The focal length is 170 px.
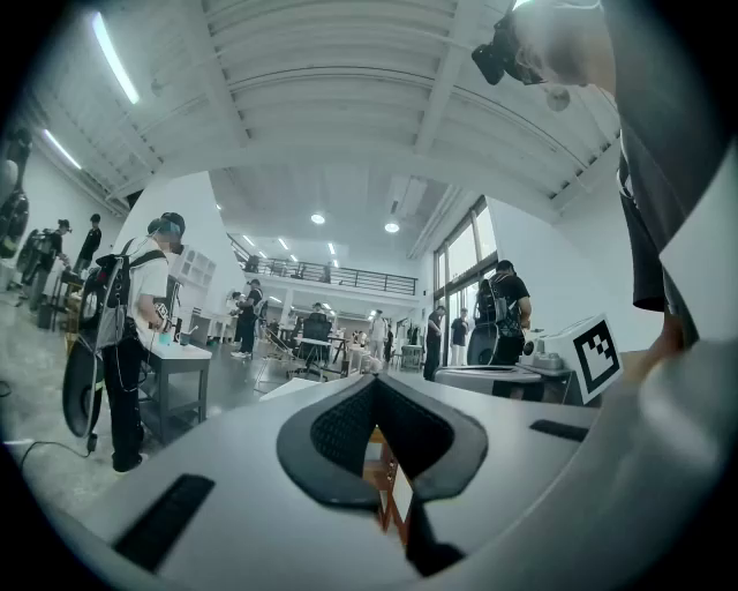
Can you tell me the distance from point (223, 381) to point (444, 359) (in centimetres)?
504.0

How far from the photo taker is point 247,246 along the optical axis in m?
6.853

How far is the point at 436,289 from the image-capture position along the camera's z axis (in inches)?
236.78

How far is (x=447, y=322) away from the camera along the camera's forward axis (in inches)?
191.48

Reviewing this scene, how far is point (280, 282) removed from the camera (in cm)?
628.6

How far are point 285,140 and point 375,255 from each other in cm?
592.8

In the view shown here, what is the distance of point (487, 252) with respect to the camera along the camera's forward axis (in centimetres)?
346.2

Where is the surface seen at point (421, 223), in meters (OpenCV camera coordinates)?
(1.755, -2.539, 5.870)

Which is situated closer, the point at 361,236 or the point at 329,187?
the point at 329,187

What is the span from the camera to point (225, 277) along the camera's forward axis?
385.5 centimetres

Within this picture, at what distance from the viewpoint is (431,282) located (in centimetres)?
618.3

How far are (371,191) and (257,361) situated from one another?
5480 mm

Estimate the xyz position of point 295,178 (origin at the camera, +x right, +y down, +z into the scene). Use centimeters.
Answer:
(-249.1, -377.9, 481.0)

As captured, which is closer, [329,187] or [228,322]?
[228,322]

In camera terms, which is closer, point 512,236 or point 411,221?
point 512,236

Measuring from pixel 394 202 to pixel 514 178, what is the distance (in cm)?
358.9

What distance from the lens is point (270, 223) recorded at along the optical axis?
6.581 meters

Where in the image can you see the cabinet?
(381, 464)
